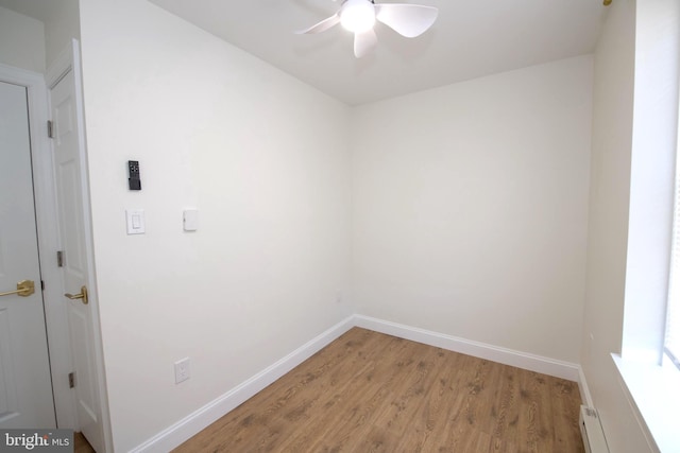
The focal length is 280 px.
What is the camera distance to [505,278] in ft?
8.04

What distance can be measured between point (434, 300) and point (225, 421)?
2.03 meters

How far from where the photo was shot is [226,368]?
196 centimetres

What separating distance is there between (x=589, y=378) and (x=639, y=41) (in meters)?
1.94

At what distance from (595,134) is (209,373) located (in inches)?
121

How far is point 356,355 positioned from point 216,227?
1765 mm

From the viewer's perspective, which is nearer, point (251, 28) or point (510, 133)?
point (251, 28)

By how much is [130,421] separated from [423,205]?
2656 millimetres

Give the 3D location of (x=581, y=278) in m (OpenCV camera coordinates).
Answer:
(1.85, 0.40, 2.15)

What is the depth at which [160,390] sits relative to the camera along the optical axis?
5.28 feet

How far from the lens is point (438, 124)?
266cm

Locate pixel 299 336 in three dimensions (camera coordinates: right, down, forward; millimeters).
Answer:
(-377, 1017, 2578)

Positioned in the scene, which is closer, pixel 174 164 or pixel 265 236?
pixel 174 164

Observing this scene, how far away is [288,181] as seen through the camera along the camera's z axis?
7.93ft

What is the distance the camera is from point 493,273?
249 cm

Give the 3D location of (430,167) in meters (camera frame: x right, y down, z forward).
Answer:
(0.89, -0.58, 2.73)

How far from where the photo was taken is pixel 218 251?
1888 mm

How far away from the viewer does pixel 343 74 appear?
2391mm

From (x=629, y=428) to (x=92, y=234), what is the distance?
241cm

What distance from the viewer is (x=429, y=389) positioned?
85.0 inches

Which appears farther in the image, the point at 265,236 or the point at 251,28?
the point at 265,236

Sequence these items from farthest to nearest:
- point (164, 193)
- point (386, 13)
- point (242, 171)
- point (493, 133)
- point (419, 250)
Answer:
point (419, 250), point (493, 133), point (242, 171), point (164, 193), point (386, 13)

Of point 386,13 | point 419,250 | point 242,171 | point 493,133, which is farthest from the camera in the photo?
point 419,250
